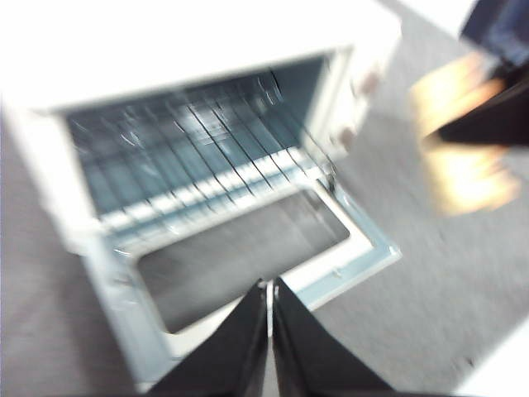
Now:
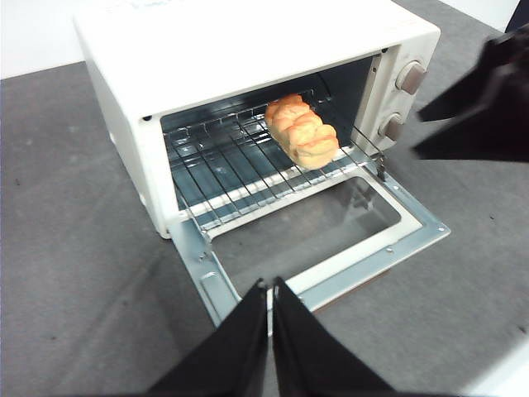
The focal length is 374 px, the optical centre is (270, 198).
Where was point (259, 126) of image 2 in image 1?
[196, 121]
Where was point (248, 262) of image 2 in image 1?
[177, 285]
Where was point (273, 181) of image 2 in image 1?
[208, 188]
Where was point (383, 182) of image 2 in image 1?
[335, 196]
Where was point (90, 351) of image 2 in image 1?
out of view
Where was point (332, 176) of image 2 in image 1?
[279, 186]
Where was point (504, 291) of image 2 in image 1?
[453, 318]
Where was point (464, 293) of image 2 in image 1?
[412, 320]
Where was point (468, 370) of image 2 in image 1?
out of view
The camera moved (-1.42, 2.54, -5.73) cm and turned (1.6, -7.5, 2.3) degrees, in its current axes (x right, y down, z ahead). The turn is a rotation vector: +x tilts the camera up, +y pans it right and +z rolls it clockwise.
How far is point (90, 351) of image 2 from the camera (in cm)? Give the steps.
Same point in image 1: out of view, so can't triangulate
Estimated depth ≈ 37.0 cm
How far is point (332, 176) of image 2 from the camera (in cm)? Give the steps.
Same point in image 1: (279, 186)
Lens distortion: small
Corrected for the turn = (279, 186) rotated by (-1.6, 7.5, -2.3) degrees = (328, 195)
Parallax in y = 195 − 176 = 19 px
Pixels from centre = 195 − 198 = -3 px
Depth = (focal length × move down − pixels from centre × move ahead) / parallax = (374 × 2.54 − (-3) × (-5.73)) / 19 = (949.96 − 17.19) / 19 = 932.77 / 19 = 49.1 cm
